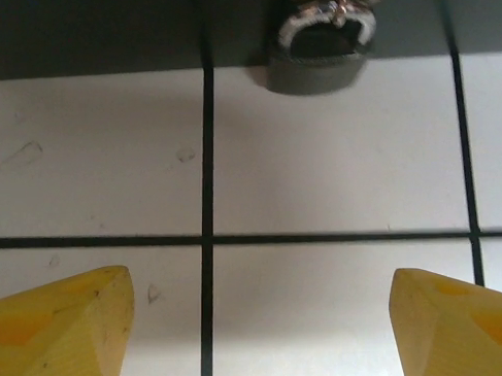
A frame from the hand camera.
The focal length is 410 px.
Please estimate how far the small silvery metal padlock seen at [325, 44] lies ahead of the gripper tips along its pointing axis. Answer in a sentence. Along the tool axis, the small silvery metal padlock seen at [325, 44] sits beyond the tool tip by 5.3 cm.
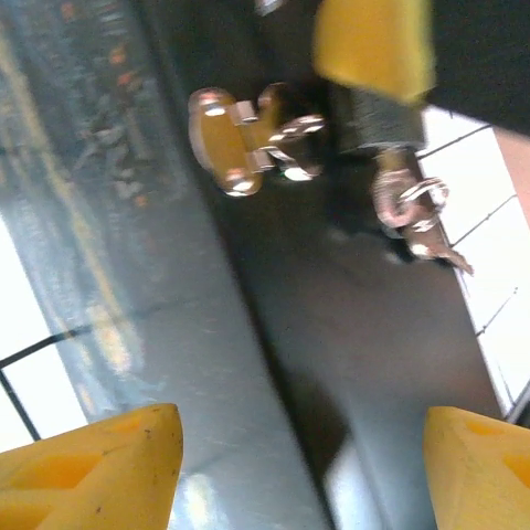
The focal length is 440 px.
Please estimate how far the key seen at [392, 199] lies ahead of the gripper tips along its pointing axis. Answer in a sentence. Along the tool axis, the key seen at [392, 199] sits beyond the tool tip by 4.3 cm.
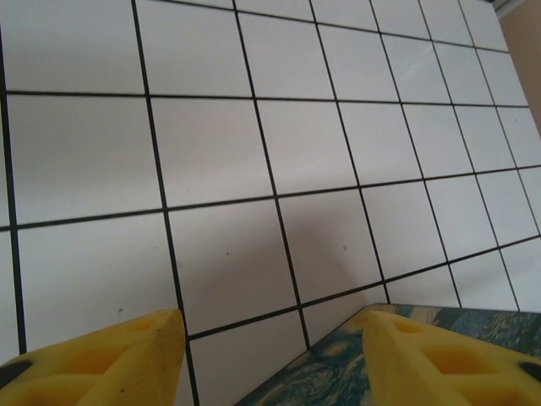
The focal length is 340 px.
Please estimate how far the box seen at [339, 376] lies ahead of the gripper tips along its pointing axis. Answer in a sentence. Along the tool axis, the box seen at [339, 376] sits beyond the tool tip by 7.6 cm.
